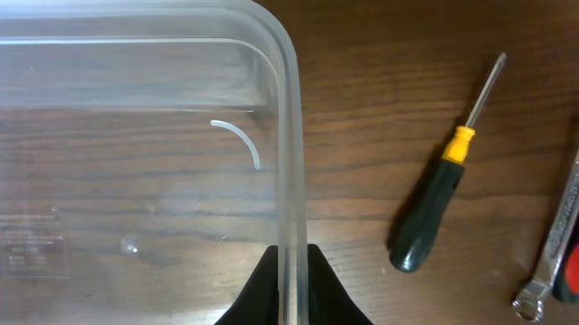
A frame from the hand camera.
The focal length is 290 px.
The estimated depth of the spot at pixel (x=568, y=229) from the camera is 7.6 inches.
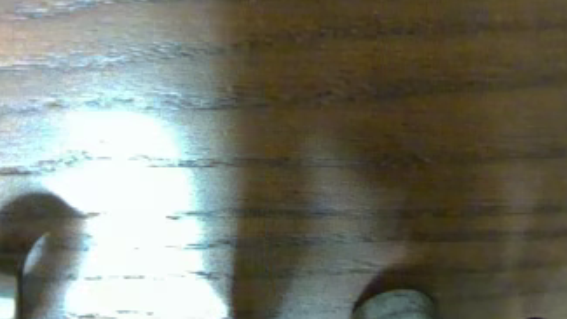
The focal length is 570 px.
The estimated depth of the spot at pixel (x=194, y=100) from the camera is 3.3 inches.
